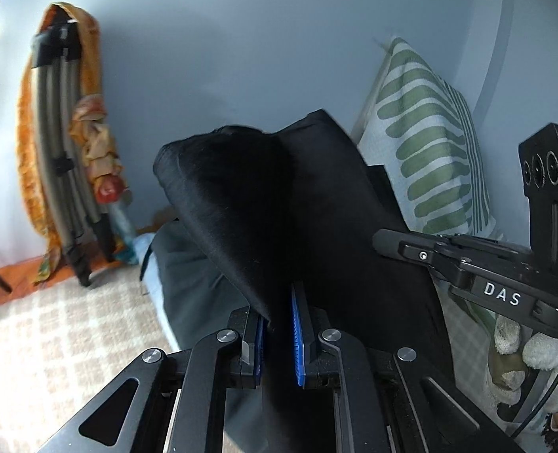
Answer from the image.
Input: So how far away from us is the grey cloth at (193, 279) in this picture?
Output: 20.6 cm from the camera.
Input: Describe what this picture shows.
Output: A black gripper holds up a piece of dark fabric above a light checked surface, with a second black device on the right and a pale wall behind.
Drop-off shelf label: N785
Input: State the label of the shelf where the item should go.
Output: N785
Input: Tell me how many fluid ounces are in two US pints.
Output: Two US pints equal 32 US fluid ounces.
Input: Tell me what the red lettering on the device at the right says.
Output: The lettering on that device is white, not red, and it reads DAS.
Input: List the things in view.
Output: Black gripper, dark fabric, striped cushion, folded tripod-like stand, orange cloth, checked surface, second black device
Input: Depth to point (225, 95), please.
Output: About 27.0 cm from the camera.
